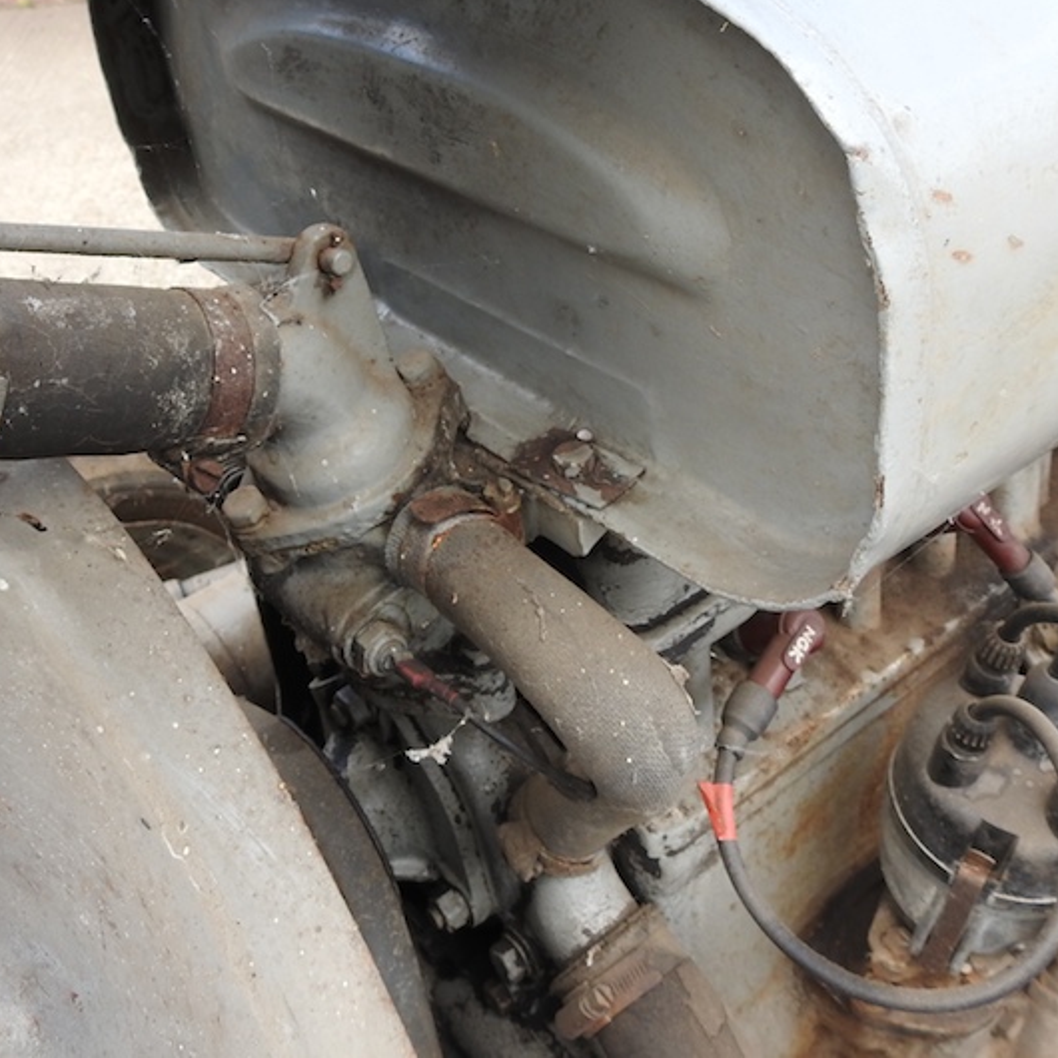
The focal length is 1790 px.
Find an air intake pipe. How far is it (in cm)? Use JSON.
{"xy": [555, 679], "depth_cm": 67.4}
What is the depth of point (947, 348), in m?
0.603
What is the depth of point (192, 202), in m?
0.982
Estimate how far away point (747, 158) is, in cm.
60.8
